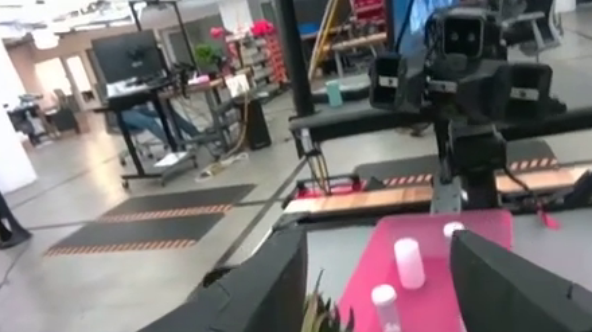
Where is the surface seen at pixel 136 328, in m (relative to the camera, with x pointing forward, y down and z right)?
(2.202, 0.796, -0.771)

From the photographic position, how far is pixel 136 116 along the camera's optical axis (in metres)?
4.396

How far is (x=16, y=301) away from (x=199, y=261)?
118.8 cm

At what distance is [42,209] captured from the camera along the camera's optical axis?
15.196 feet

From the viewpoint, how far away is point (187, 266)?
8.713ft

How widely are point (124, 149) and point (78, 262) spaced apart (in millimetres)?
2349

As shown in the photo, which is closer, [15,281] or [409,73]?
[409,73]

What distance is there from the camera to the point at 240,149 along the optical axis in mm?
4529

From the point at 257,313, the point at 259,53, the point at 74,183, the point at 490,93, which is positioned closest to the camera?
the point at 257,313

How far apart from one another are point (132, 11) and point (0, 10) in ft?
4.308

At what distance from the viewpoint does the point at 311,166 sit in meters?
1.295

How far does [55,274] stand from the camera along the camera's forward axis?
120.24 inches

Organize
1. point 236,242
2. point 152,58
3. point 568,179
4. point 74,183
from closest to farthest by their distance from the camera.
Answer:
point 568,179 → point 236,242 → point 152,58 → point 74,183

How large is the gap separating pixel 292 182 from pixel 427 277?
2938mm

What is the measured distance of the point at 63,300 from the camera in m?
2.697

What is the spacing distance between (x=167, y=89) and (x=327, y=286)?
3.997 m

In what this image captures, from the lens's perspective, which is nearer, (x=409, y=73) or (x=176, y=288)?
(x=409, y=73)

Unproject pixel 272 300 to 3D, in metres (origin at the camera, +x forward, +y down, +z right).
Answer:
(0.072, 0.022, -0.004)

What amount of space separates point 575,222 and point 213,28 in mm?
4812

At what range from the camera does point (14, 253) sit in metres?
3.639

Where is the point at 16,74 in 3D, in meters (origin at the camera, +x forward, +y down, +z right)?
(5.182, -1.020, -3.091)

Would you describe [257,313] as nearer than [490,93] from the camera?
Yes

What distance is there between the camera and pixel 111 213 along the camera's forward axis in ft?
12.952
